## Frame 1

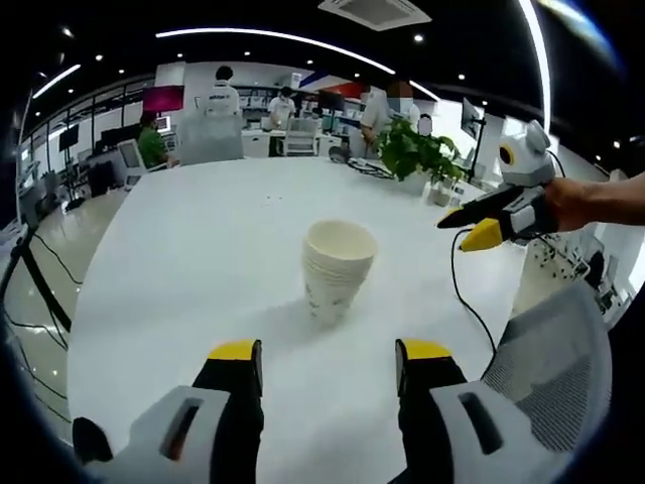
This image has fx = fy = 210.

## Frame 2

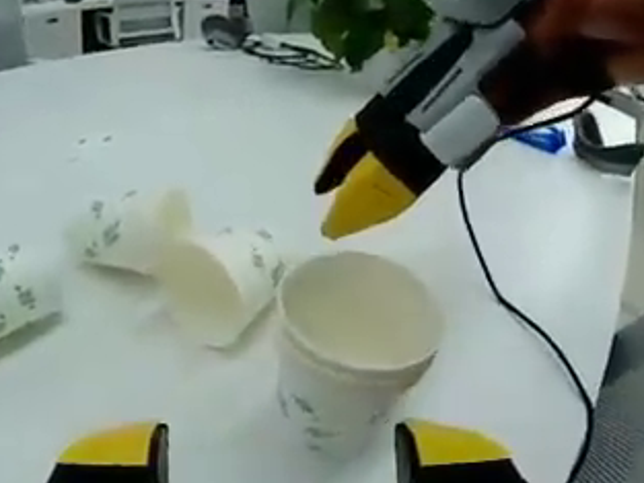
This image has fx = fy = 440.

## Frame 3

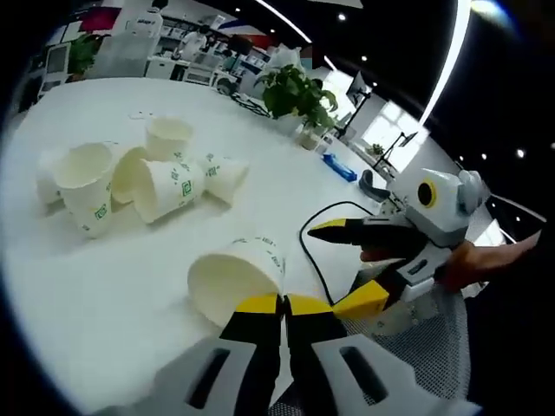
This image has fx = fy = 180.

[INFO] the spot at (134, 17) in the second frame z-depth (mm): 2533
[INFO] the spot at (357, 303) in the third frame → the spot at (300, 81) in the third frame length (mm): 788
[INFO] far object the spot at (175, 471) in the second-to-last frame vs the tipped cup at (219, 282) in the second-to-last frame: tipped cup at (219, 282) in the second-to-last frame
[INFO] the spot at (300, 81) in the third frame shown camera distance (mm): 626
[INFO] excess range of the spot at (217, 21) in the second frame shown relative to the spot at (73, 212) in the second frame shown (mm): 655
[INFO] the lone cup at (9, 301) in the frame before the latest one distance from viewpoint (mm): 213
